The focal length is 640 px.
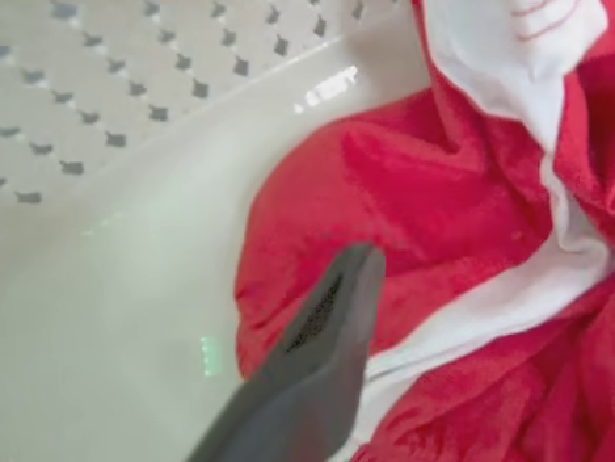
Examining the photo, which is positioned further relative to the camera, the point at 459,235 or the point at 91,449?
the point at 91,449

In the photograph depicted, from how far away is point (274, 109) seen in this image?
20.2cm

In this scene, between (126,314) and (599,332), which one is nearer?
(599,332)

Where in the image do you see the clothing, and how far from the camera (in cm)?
(456, 181), 16.5 cm

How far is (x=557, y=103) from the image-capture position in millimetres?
127

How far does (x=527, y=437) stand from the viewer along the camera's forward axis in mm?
163

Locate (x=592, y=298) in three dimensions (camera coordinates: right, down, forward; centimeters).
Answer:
(7.2, 1.8, 15.4)

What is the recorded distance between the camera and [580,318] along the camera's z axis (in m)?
0.16

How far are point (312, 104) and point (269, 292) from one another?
59 mm

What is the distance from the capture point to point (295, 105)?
7.92 inches

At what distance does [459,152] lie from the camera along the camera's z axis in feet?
0.53

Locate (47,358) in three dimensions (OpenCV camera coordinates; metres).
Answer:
(-0.076, 0.039, 0.223)

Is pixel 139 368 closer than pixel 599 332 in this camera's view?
No

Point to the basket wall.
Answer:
[51, 40]

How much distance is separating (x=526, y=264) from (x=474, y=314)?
19 mm

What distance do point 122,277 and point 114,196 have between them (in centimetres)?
2.8

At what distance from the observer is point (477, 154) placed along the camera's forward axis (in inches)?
6.29

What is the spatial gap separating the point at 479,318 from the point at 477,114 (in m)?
0.05

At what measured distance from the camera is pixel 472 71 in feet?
0.46
